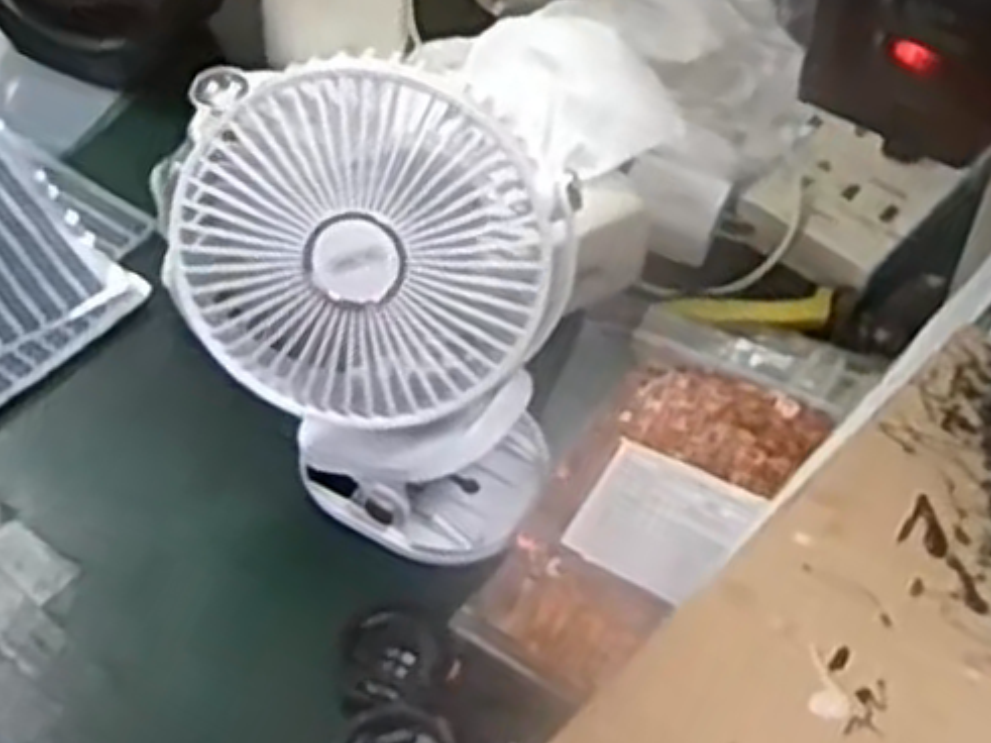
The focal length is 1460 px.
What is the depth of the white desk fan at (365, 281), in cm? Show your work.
Edges: (399, 59), (399, 556)
Physical size ≈ 20.1 cm
Apparent size = 556 - 59 = 497 px
Distance from the camera = focal length · physical size / apparent size = 1460 · 20.1 / 497 = 59.0 cm
